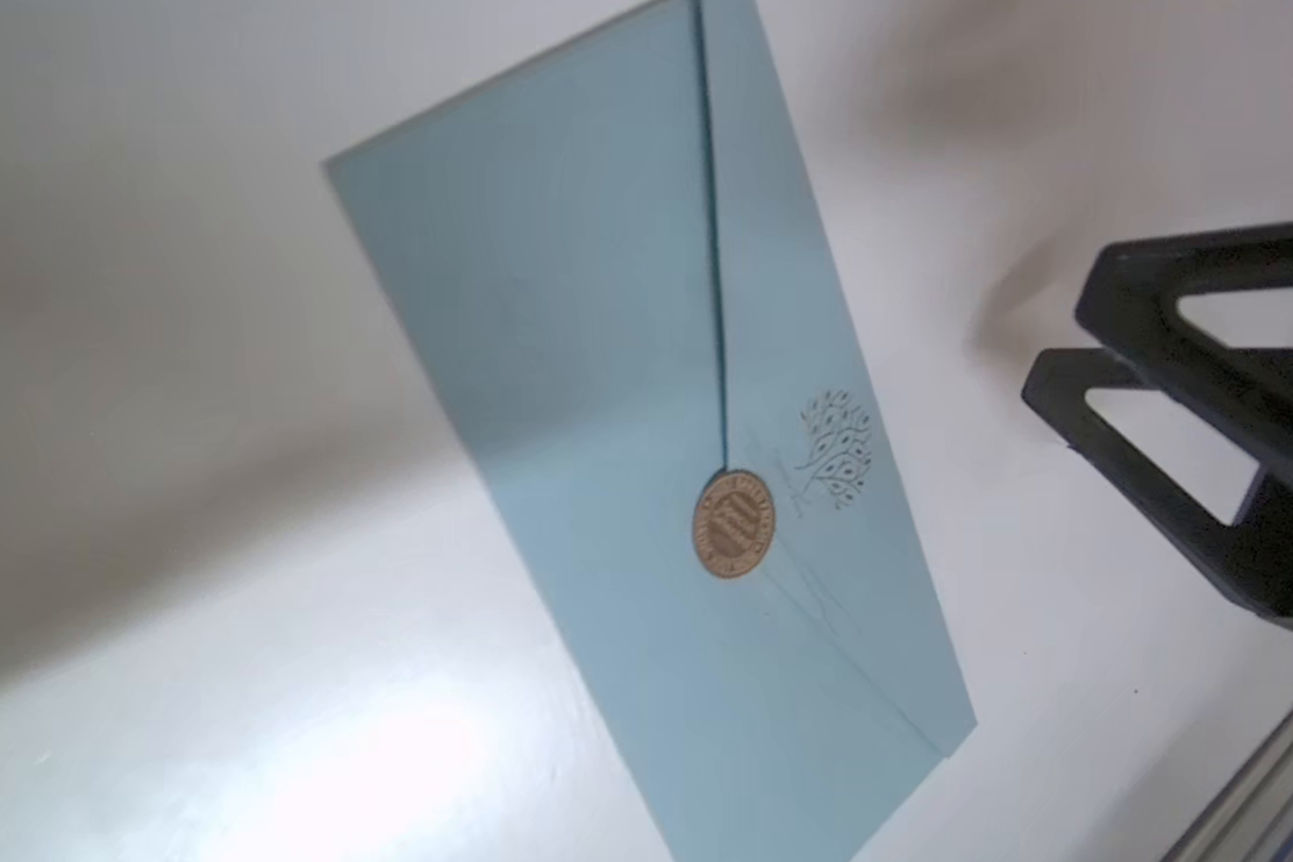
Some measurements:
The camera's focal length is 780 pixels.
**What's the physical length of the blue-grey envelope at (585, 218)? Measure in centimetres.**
22.1 cm.

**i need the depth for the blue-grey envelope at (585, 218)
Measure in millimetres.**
169 mm.

